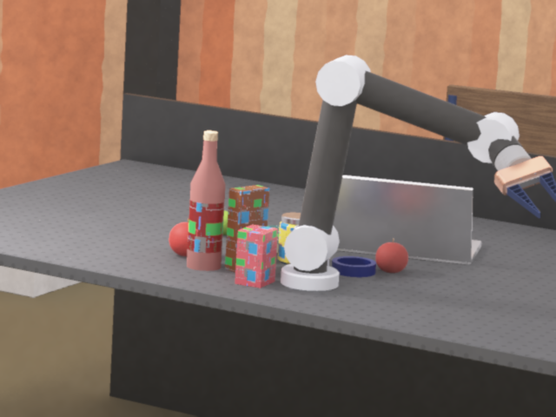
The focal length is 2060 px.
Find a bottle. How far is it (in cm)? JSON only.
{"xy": [207, 210], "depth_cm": 447.4}
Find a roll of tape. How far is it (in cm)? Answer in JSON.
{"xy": [354, 266], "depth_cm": 452.4}
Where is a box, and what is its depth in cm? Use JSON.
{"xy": [256, 256], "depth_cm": 436.9}
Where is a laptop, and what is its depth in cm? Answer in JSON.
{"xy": [406, 219], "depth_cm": 467.2}
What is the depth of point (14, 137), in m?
7.656
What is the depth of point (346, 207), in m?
4.690
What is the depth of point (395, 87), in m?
4.328
